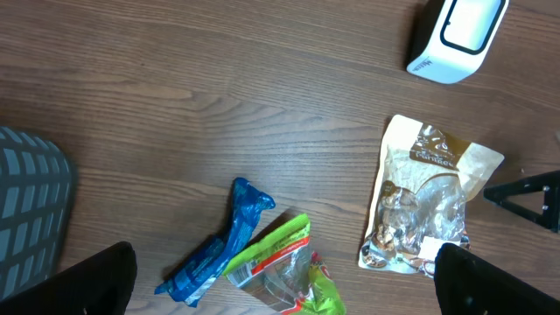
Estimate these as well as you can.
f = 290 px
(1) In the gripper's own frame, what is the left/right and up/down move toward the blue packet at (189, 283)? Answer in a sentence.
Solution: Aiming the tool tip at the blue packet at (189, 283) without moving forward requires 11.2 cm left and 21.5 cm down.
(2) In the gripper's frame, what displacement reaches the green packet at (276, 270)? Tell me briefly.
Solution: It's 0.5 cm left, 20.3 cm down and 18.0 cm forward.
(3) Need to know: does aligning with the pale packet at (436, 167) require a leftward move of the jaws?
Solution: no
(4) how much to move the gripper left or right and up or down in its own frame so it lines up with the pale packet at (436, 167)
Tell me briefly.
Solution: Move the gripper 24.6 cm right and 13.9 cm down.
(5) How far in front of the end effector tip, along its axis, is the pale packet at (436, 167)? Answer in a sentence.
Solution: Along where the gripper points, the separation between its tips and the pale packet at (436, 167) is 32.8 cm.
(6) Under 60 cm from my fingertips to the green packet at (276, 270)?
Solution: yes
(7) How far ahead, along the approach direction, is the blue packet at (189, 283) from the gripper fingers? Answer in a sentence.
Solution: Ignoring sideways offset, the blue packet at (189, 283) is ahead of the fingertips along the tool axis by 17.1 cm.
